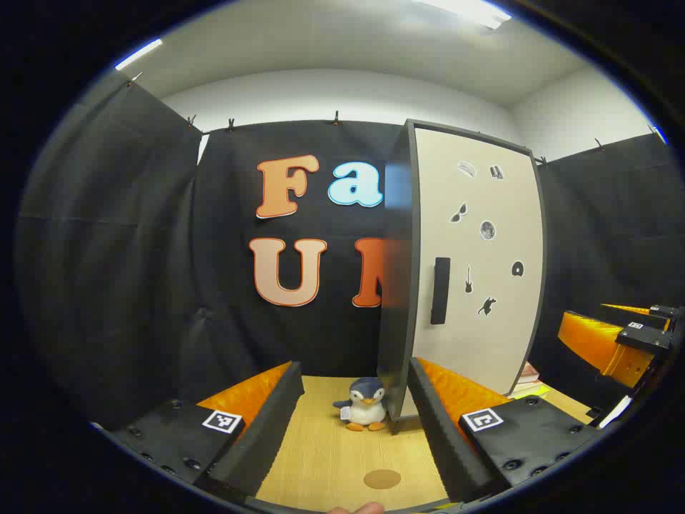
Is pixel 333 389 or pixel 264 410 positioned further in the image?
pixel 333 389

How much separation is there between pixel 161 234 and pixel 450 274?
3.031 feet

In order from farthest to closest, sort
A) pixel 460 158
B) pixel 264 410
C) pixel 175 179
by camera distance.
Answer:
1. pixel 175 179
2. pixel 460 158
3. pixel 264 410

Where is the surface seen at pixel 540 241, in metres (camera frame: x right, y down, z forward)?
(0.459, -0.044, 0.383)

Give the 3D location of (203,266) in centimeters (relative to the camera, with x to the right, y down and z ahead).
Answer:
(-59.9, 4.4, 84.9)

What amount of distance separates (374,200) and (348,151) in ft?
0.959

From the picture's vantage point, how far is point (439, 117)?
3.310ft

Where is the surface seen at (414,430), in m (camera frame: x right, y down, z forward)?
(0.227, 0.640, 0.510)

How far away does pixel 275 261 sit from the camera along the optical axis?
35.40 inches

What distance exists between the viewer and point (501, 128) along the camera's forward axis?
3.592 ft

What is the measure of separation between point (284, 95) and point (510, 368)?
1.664 meters

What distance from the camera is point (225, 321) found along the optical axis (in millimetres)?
868

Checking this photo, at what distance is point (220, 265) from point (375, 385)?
31.18 inches

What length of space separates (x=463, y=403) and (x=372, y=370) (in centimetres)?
95.1

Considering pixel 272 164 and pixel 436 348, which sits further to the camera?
pixel 272 164

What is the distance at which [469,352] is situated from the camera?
401 mm

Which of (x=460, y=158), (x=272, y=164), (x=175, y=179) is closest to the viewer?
(x=460, y=158)

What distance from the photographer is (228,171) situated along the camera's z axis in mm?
908

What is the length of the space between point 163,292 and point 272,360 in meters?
0.573

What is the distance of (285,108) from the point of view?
3.096ft

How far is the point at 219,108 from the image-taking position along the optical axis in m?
0.924

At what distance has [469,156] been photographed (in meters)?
0.404

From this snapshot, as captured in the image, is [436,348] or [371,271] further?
[371,271]
